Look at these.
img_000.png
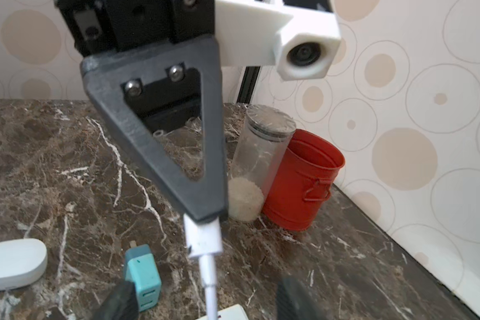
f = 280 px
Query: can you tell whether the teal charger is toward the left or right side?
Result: Left
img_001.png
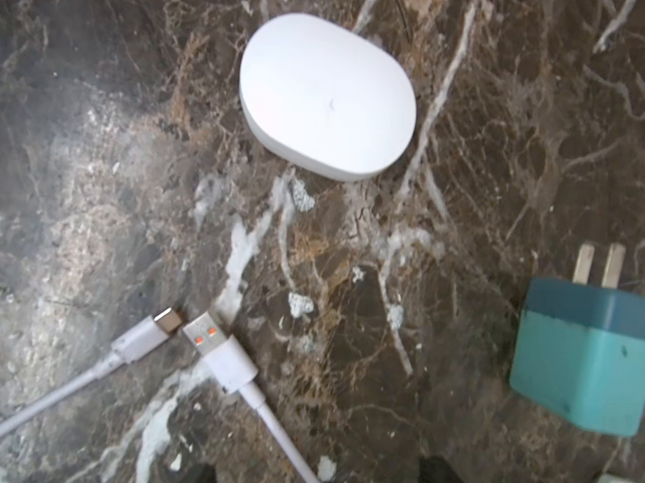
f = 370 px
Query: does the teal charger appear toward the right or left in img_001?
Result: Right
